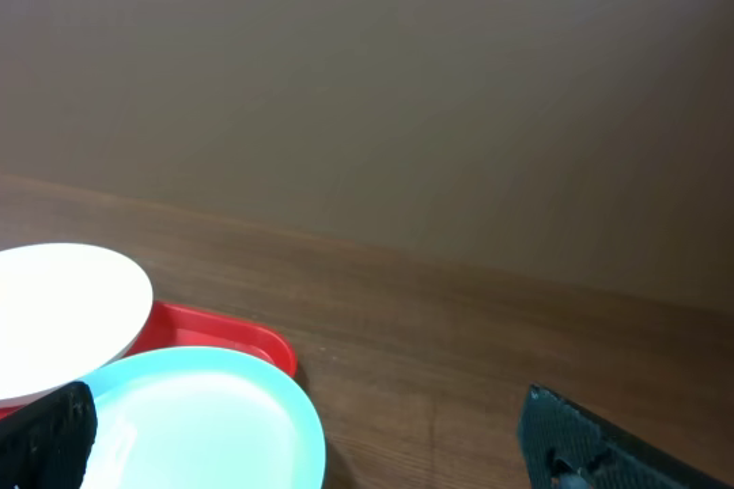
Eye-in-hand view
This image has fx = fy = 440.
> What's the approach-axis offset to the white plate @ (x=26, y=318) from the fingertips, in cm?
23.8 cm
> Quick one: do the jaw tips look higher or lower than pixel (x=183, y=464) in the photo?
higher
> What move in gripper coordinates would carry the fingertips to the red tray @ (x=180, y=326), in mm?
115 mm to the left; 160 mm down; 254 mm forward
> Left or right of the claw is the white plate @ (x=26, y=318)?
left
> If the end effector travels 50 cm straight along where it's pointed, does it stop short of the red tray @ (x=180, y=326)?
no
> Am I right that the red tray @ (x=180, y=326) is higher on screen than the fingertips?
yes
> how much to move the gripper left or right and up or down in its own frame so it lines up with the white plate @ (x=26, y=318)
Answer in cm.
24.0 cm to the left; 14.2 cm down
